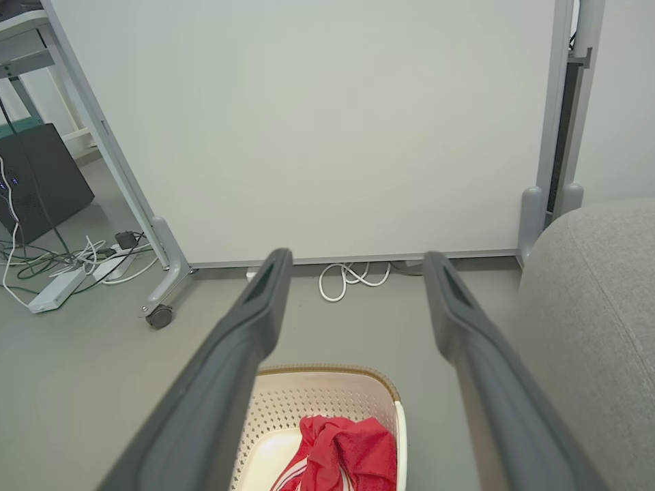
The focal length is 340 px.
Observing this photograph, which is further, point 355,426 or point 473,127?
point 473,127

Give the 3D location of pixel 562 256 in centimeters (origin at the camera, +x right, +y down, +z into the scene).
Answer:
(27.9, 1.3, 36.7)

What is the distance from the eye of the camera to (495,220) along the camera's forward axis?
2.398 ft

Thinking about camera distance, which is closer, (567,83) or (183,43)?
(567,83)

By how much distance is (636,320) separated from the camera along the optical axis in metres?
0.251

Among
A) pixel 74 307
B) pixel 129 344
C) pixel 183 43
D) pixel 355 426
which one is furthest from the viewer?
pixel 74 307

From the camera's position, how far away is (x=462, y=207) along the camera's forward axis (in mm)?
732

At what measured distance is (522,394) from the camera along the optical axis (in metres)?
0.059

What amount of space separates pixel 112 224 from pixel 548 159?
178.1cm

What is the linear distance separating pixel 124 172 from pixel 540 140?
978 millimetres

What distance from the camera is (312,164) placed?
2.482 ft

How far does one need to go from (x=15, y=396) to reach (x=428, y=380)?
976 millimetres

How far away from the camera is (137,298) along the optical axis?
1.077 meters

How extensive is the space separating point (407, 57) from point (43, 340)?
1207 millimetres

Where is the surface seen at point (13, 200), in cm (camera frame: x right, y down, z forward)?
(-143.3, -20.7, 158.9)

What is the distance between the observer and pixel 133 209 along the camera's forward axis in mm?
1102

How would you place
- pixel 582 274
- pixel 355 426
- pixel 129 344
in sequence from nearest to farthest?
1. pixel 582 274
2. pixel 355 426
3. pixel 129 344

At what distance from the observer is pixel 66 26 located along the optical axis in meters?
0.707

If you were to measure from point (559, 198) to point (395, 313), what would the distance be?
0.444 metres

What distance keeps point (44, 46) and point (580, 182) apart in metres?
1.254

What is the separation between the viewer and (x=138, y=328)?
946 millimetres

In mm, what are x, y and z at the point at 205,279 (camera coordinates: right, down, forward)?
(-377, 107, 1070)

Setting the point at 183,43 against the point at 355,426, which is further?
the point at 183,43
